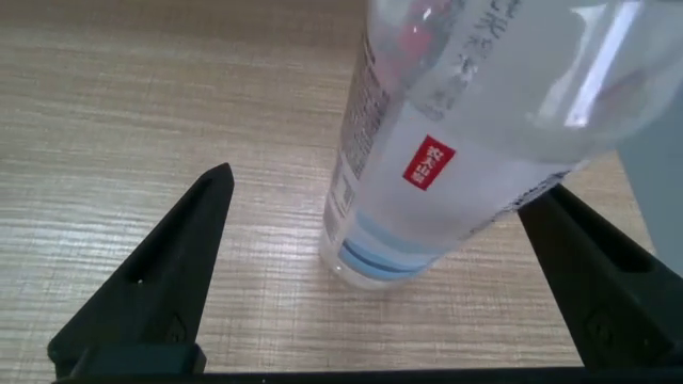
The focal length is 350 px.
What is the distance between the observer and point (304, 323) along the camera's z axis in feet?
0.630

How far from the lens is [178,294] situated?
8.1cm

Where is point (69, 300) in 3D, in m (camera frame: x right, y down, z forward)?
(-0.142, 0.058, 0.182)

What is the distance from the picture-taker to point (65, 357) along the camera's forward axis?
0.062 metres

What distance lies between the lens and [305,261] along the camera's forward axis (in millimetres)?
206

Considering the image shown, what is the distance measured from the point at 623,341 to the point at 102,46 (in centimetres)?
31.9

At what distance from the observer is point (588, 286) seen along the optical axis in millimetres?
84

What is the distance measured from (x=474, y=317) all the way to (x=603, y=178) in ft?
0.489

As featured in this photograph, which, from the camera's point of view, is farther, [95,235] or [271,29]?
[271,29]

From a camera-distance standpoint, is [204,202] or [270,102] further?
[270,102]

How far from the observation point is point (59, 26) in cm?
25.0

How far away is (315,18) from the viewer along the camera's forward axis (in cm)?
28.4

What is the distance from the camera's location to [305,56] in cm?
26.8

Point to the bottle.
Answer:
[448, 160]

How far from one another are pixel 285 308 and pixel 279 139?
110 millimetres

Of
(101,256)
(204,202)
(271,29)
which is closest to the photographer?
(204,202)

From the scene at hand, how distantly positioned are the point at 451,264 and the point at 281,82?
172 millimetres

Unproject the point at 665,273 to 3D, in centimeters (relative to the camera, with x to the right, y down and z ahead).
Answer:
(7.2, 1.8, 7.6)
